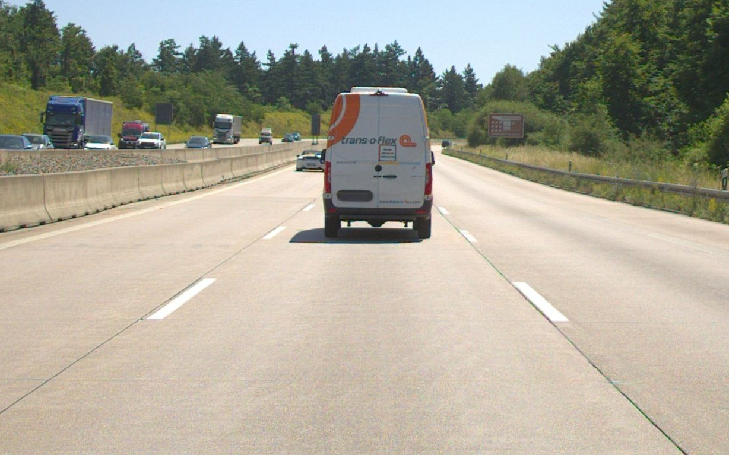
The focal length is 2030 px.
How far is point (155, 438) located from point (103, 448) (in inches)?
18.6

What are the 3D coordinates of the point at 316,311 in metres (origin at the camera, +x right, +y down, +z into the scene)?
(-0.46, 0.80, 19.65)

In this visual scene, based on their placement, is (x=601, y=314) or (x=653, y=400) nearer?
(x=653, y=400)

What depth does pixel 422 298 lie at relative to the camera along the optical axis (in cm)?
2154

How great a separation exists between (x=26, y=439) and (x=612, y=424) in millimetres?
3234

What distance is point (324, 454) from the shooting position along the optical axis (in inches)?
407

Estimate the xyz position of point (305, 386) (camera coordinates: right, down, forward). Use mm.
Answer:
(-386, 1035, 13364)

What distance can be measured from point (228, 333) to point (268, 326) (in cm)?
79

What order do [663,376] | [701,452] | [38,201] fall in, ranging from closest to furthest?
[701,452] < [663,376] < [38,201]

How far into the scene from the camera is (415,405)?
1234 cm

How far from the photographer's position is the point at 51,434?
11.1m

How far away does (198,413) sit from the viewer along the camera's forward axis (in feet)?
39.2

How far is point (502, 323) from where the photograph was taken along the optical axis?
18336 mm

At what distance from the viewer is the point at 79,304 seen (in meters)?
20.4

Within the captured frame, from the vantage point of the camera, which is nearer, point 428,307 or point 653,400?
point 653,400

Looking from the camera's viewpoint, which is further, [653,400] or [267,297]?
[267,297]

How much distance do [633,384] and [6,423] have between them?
4.38 m

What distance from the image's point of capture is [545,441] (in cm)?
1075

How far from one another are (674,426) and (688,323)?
23.2 feet

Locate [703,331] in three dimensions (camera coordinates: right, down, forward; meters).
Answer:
(2.97, 0.90, 17.73)

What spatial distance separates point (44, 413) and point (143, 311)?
7.49 metres

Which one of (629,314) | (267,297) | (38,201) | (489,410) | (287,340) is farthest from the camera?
(38,201)

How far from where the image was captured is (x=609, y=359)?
15.3 metres
